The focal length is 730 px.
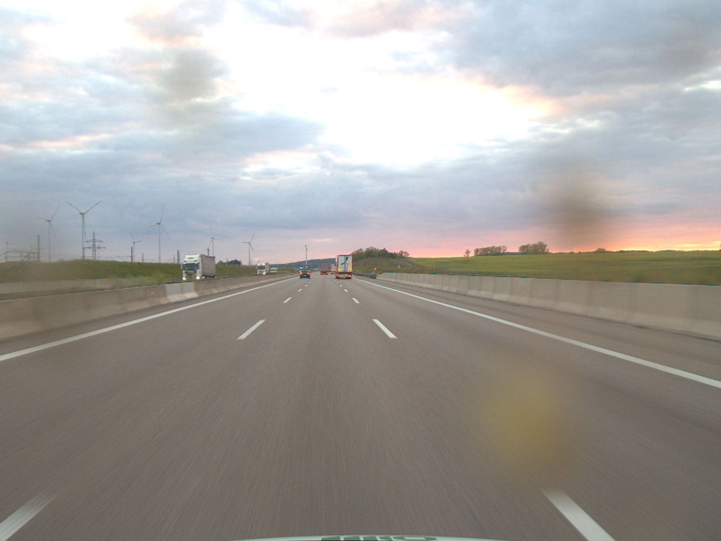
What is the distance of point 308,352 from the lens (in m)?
13.9

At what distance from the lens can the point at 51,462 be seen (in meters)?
5.84

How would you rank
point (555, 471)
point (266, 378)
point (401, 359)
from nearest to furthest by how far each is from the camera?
point (555, 471), point (266, 378), point (401, 359)

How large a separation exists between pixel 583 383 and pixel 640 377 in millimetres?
1245

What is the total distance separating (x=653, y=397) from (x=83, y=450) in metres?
6.65

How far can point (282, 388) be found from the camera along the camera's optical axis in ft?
31.4

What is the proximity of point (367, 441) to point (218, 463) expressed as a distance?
4.81 feet

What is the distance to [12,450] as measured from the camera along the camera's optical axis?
629 centimetres

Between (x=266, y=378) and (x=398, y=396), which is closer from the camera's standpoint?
(x=398, y=396)

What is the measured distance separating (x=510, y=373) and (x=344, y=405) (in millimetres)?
3680

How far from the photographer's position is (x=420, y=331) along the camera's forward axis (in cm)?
1876

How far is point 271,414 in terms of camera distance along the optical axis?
25.9ft

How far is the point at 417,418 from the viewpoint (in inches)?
307

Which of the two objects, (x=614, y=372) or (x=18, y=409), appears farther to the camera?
(x=614, y=372)

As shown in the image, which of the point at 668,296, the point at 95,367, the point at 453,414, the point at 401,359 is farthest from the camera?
the point at 668,296

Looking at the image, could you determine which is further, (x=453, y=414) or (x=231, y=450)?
(x=453, y=414)

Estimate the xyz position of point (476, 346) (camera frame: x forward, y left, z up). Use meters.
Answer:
(15.08, -2.40, -1.50)

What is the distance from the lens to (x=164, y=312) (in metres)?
26.3

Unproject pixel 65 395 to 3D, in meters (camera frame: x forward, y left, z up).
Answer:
(8.98, 3.67, -1.49)

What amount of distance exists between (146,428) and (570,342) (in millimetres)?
11166

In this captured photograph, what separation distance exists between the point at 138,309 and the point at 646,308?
658 inches

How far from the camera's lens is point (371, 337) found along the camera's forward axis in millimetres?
17033

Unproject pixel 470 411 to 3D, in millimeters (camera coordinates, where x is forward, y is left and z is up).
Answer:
(8183, -1224, -1499)
